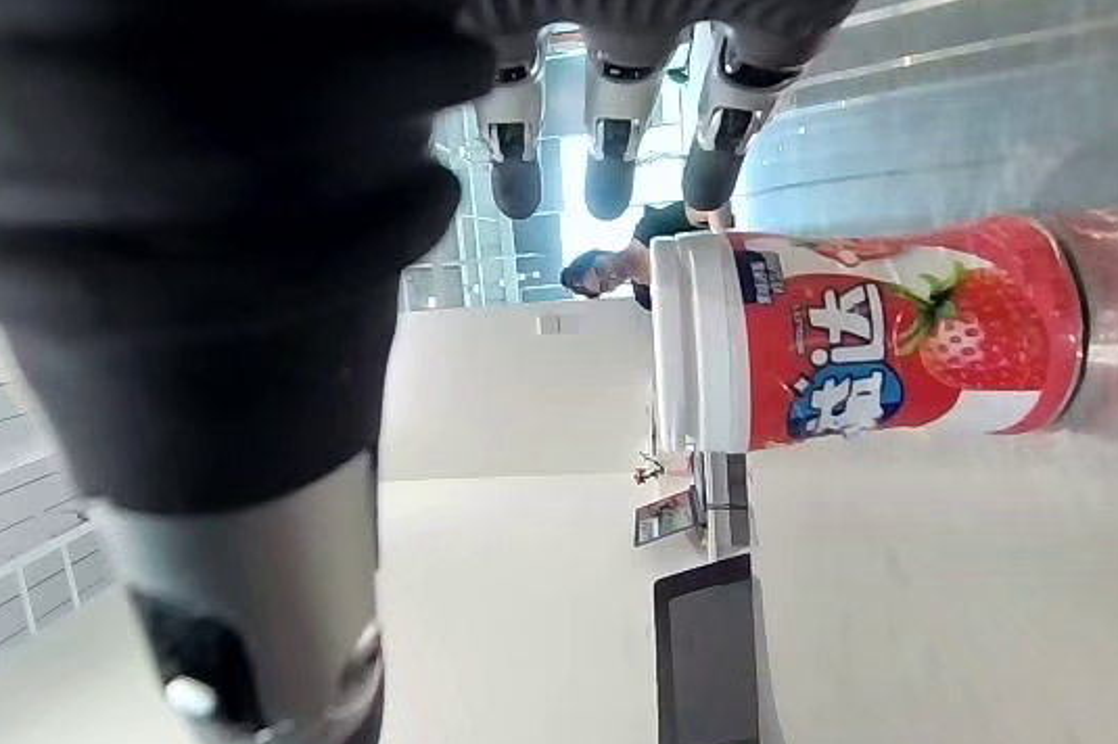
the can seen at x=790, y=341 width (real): 53 mm
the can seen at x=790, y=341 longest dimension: 108 mm
